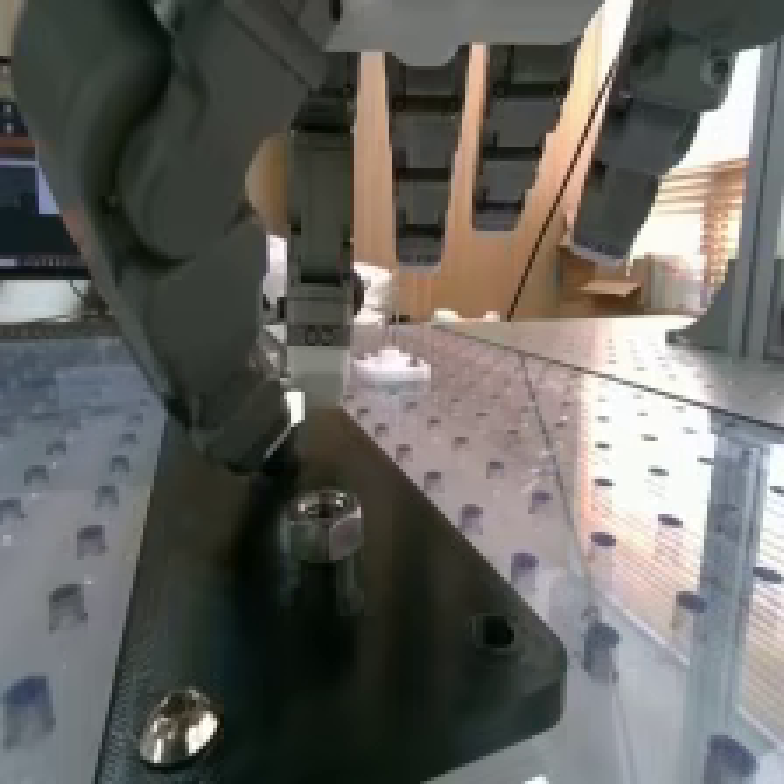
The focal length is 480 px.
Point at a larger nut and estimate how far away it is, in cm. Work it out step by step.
Location: (323, 526)
Edge pixels: (288, 526), (362, 526)
Span in the image = 362 - 288 = 74 px
True span ≈ 1.3 cm
Depth = focal length * true span / span in the image = 480 * 1.3 / 74 = 8.4 cm
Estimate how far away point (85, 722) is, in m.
0.07
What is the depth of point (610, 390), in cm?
27.3
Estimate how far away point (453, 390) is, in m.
0.27
